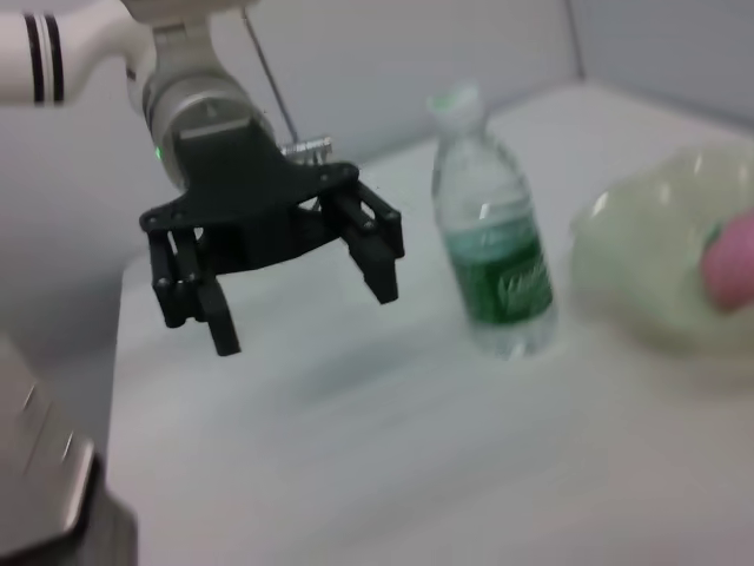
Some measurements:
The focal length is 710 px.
Operator: What's the minimum gripper opening that fits around the bottle @ x=494, y=248? Use a full sentence.
Robot: The real-world width of the bottle @ x=494, y=248 is close to 5.8 centimeters.
Operator: For my depth test, please say which of the plate @ x=648, y=277 and the peach @ x=733, y=261 is the farther object. Use a full sentence.
Robot: Of the plate @ x=648, y=277 and the peach @ x=733, y=261, the one sitting further away is the plate.
Operator: Please tell me how long the bottle @ x=494, y=248 is. Use a full sentence.
Robot: Tip to tip, the bottle @ x=494, y=248 measures about 17.7 centimeters.
